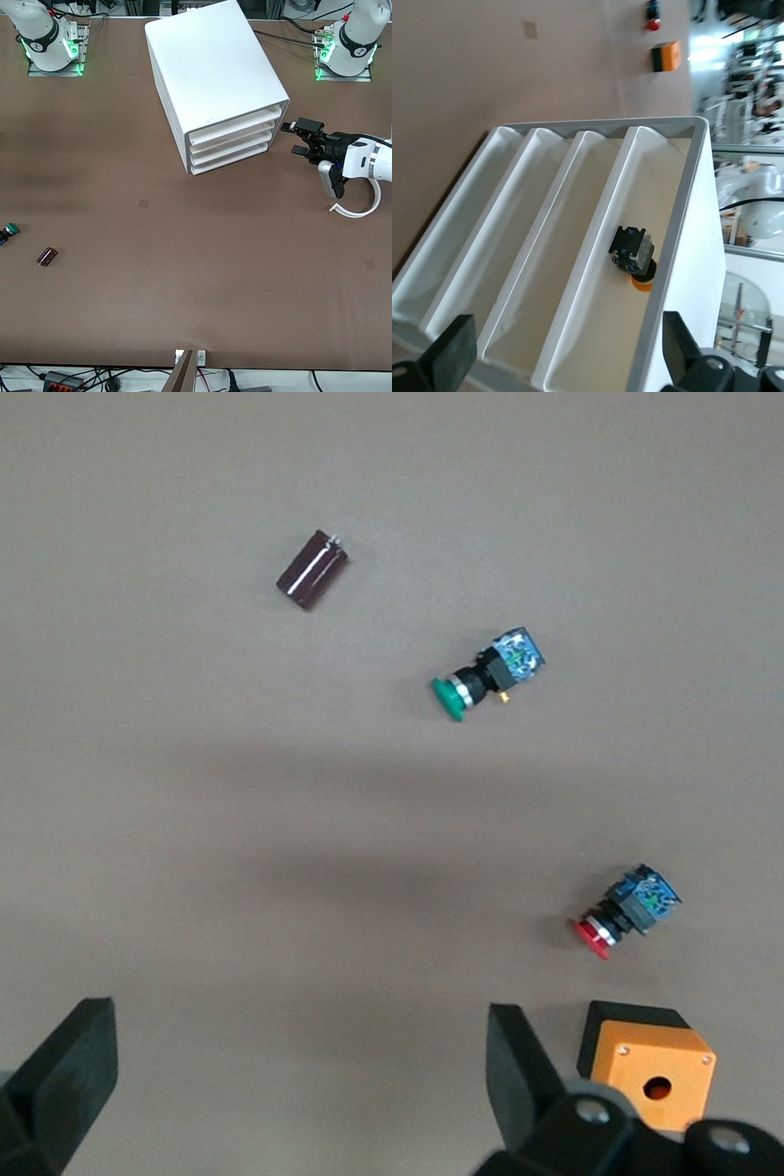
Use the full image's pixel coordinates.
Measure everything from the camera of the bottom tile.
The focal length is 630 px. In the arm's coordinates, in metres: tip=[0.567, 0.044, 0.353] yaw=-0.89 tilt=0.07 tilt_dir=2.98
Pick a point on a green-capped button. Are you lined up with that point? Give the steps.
Green-capped button: at (489, 674)
Where the gripper would land: (355, 788)
Error right in the image ≈ 0.100 m
Error up in the image ≈ 0.090 m
Image right, in the arm's axes = (cos(yaw), sin(yaw)) = (cos(-0.89), sin(-0.89)) = (0.629, -0.777)
Image up, in the arm's axes = (-sin(yaw), cos(yaw)) = (0.777, 0.629)
Move = error right * image right + error up * image up = 0.100 * (0.629, -0.777) + 0.090 * (0.777, 0.629) = (0.133, -0.021) m
Goal = tip + move = (0.567, 0.044) + (0.133, -0.021) = (0.700, 0.023) m
Length of the move = sqrt(0.133^2 + (-0.021)^2) = 0.135 m
Lined up (within 0.02 m)? 0.135 >= 0.02, so no
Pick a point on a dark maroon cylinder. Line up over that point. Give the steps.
Dark maroon cylinder: at (313, 570)
Where the gripper would land: (355, 788)
Error right in the image ≈ -0.028 m
Error up in the image ≈ 0.166 m
Image right, in the arm's axes = (cos(yaw), sin(yaw)) = (cos(-0.89), sin(-0.89)) = (0.629, -0.777)
Image up, in the arm's axes = (-sin(yaw), cos(yaw)) = (0.777, 0.629)
Move = error right * image right + error up * image up = -0.028 * (0.629, -0.777) + 0.166 * (0.777, 0.629) = (0.111, 0.126) m
Goal = tip + move = (0.567, 0.044) + (0.111, 0.126) = (0.678, 0.170) m
Length of the move = sqrt(0.111^2 + 0.126^2) = 0.168 m
Lined up before moving (within 0.02 m)? 0.168 >= 0.02, so no
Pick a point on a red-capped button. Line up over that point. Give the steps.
Red-capped button: at (622, 912)
Where the gripper would land: (355, 788)
Error right in the image ≈ 0.213 m
Error up in the image ≈ -0.098 m
Image right, in the arm's axes = (cos(yaw), sin(yaw)) = (cos(-0.89), sin(-0.89)) = (0.629, -0.777)
Image up, in the arm's axes = (-sin(yaw), cos(yaw)) = (0.777, 0.629)
Move = error right * image right + error up * image up = 0.213 * (0.629, -0.777) + (-0.098) * (0.777, 0.629) = (0.058, -0.227) m
Goal = tip + move = (0.567, 0.044) + (0.058, -0.227) = (0.625, -0.183) m
Length of the move = sqrt(0.058^2 + (-0.227)^2) = 0.234 m
Lined up before moving (within 0.02 m)? 0.234 >= 0.02, so no
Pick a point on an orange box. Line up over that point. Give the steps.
Orange box: at (647, 1065)
Where the gripper would land: (355, 788)
Error right in the image ≈ 0.225 m
Error up in the image ≈ -0.208 m
Image right, in the arm's axes = (cos(yaw), sin(yaw)) = (cos(-0.89), sin(-0.89)) = (0.629, -0.777)
Image up, in the arm's axes = (-sin(yaw), cos(yaw)) = (0.777, 0.629)
Move = error right * image right + error up * image up = 0.225 * (0.629, -0.777) + (-0.208) * (0.777, 0.629) = (-0.020, -0.306) m
Goal = tip + move = (0.567, 0.044) + (-0.020, -0.306) = (0.547, -0.262) m
Length of the move = sqrt((-0.020)^2 + (-0.306)^2) = 0.307 m
Lined up before moving (within 0.02 m)? 0.307 >= 0.02, so no
